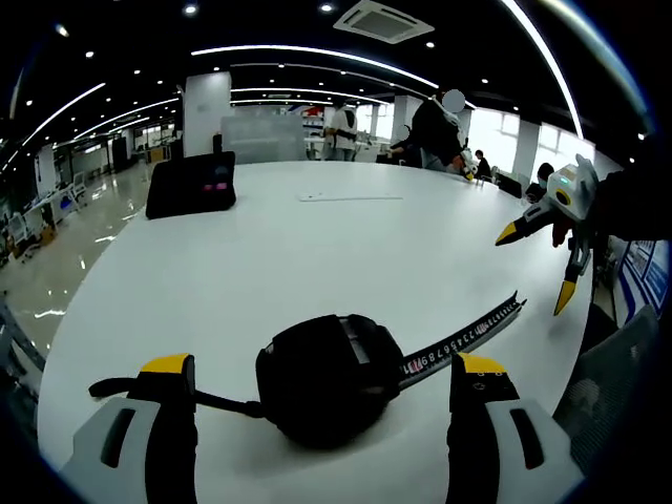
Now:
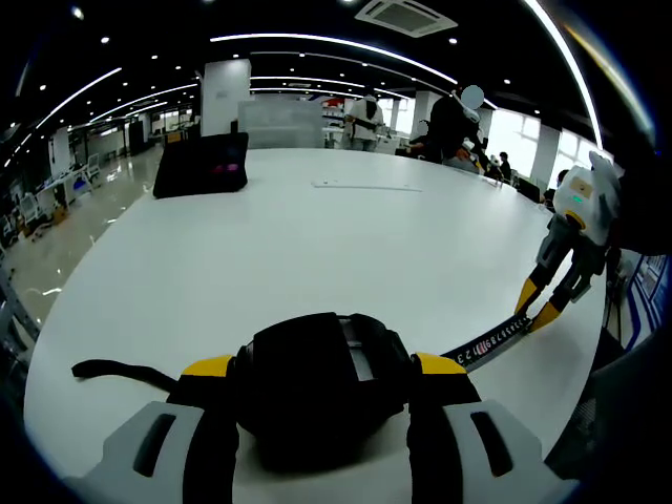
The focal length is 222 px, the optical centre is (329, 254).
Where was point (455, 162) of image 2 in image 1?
[436, 165]
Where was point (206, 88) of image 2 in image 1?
[187, 102]
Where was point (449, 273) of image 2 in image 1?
[433, 275]
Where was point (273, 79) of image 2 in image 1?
[253, 91]
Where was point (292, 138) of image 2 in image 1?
[275, 151]
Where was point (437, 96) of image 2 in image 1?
[416, 100]
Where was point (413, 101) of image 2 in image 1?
[392, 106]
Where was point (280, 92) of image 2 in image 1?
[261, 104]
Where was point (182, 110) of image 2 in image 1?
[164, 125]
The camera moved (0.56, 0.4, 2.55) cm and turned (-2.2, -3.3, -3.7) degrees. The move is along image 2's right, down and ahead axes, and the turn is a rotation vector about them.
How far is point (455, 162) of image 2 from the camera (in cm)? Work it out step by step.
Match in image 1: (436, 165)
Lens distortion: too large to triangulate
Depth ≈ 126.5 cm
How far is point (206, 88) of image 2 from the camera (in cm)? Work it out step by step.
Match in image 1: (187, 102)
Lens distortion: too large to triangulate
Depth ≈ 328.0 cm
